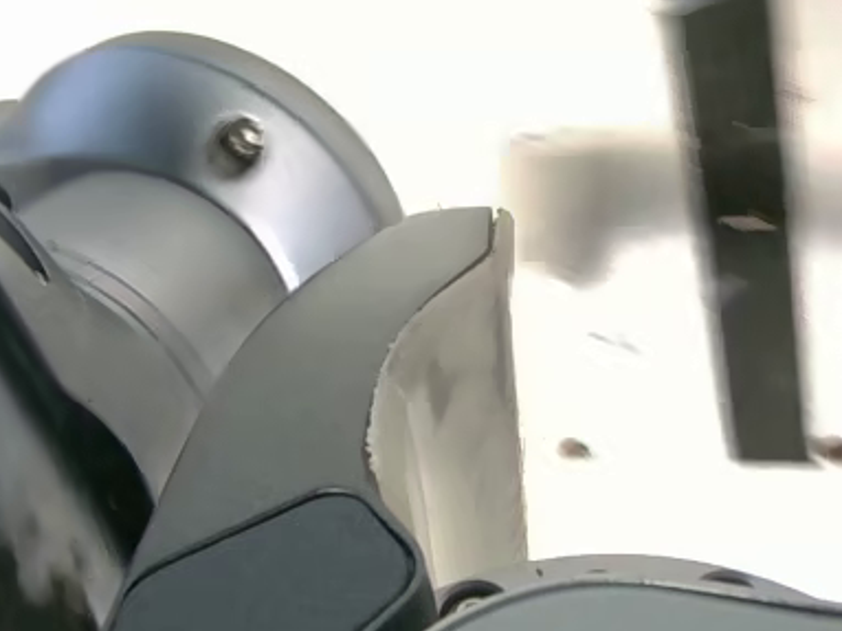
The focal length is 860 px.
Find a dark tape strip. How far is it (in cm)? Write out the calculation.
Location: (730, 122)
Endpoints: (681, 122), (779, 114)
Size in the image = √((779 - 681)² + (122 - 114)²) = 98 px
Actual size ≈ 1.9 cm
Depth = focal length · actual size / size in the image = 860 · 1.9 / 98 = 16.7 cm
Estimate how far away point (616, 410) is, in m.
0.22
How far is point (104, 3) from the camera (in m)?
0.19
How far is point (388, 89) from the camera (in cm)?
18.3
